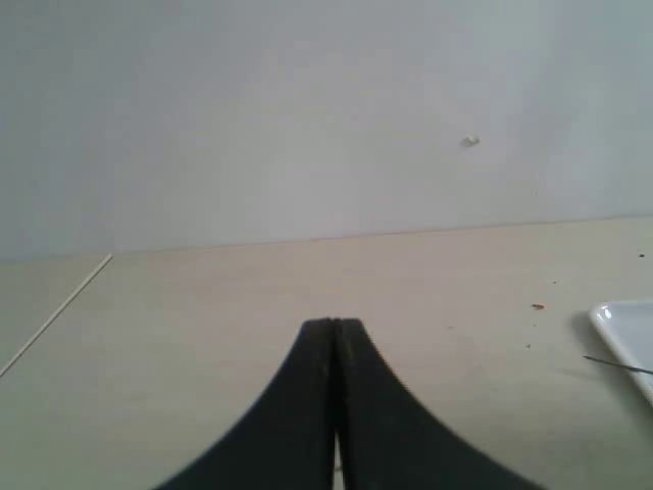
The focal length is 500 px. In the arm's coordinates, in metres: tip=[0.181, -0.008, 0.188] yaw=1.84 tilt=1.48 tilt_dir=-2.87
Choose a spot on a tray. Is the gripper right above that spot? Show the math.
Tray: at (628, 325)
Spot straight below the gripper: below the picture
Error right in the picture ≈ 0.266 m
Error up in the picture ≈ 0.286 m
Picture right, in the arm's axes = (cos(yaw), sin(yaw)) = (cos(1.84), sin(1.84)) = (-0.266, 0.964)
Picture up, in the arm's axes = (-sin(yaw), cos(yaw)) = (-0.964, -0.266)
Move = error right × picture right + error up × picture up = 0.266 × (-0.266, 0.964) + 0.286 × (-0.964, -0.266) = (-0.346, 0.180) m
Target = tip + move = (0.181, -0.008) + (-0.346, 0.180) = (-0.165, 0.172) m
Distance to move = √((-0.346)² + 0.180²) = 0.390 m
Lined up (within 0.02 m)? 0.390 ≥ 0.02, so no
